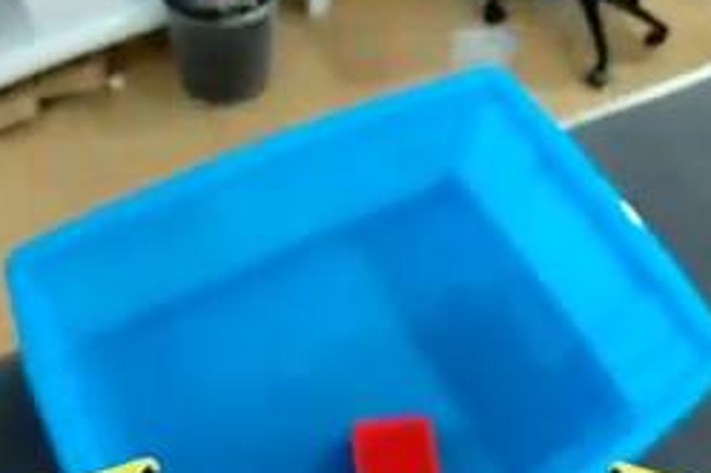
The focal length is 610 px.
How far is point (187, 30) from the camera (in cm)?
107.7
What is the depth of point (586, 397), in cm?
26.6
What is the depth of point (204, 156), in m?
1.203
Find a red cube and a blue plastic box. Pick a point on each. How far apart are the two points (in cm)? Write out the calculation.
Red cube: pixel (399, 460), depth ≈ 21.3 cm
Blue plastic box: pixel (93, 299), depth ≈ 22.4 cm
Difference across the image ≈ 13.5 cm
Depth difference = 22.4 - 21.3 = 1.1 cm
Total distance = √(difference across the image² + depth difference²) = √(13.5² + 1.1²) = 13.5 cm
